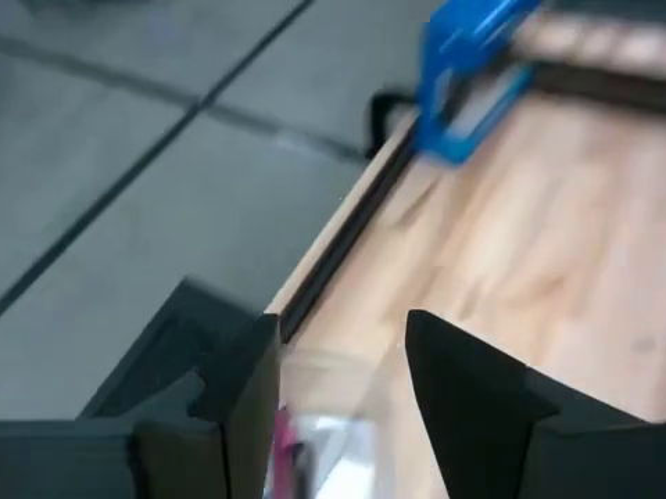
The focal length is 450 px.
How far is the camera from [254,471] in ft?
0.244

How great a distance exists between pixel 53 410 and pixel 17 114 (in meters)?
1.686

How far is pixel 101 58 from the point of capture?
2389 mm

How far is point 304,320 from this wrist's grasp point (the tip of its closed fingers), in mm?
387

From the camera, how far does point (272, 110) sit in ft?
6.446

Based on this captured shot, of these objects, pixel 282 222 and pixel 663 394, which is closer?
pixel 663 394

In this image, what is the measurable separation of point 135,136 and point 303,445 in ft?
6.304

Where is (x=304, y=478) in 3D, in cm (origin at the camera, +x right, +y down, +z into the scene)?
(-2.6, 20.6, 39.8)

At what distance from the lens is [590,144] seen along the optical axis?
58.8cm

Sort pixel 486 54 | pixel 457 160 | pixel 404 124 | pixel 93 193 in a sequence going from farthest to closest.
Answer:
pixel 93 193 > pixel 404 124 > pixel 457 160 > pixel 486 54

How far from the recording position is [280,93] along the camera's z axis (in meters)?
2.022

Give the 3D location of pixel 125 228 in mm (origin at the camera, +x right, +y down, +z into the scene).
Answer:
(-799, -83, 1674)

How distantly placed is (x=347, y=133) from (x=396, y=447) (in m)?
1.553

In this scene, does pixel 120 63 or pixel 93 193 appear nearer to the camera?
pixel 93 193

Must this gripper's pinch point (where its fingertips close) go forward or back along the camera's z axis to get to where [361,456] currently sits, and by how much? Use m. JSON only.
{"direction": "forward", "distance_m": 0.298}

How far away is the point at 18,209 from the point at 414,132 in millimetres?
1862

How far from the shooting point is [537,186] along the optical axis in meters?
0.560

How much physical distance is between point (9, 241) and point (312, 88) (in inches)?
56.16

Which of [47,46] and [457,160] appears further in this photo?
[47,46]

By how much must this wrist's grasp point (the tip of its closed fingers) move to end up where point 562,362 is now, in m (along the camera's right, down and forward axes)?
(0.215, 0.087, 0.329)

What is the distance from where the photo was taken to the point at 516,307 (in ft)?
1.557

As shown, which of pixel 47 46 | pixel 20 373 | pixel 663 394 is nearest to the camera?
pixel 663 394

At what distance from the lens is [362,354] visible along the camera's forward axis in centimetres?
46.3

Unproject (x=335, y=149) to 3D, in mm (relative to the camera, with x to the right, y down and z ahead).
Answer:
(5, -397, 1785)

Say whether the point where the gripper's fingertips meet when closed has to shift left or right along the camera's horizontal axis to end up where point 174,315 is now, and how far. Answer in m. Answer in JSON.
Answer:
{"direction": "left", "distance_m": 0.293}

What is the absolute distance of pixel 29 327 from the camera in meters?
1.461

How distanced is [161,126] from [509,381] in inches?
85.31
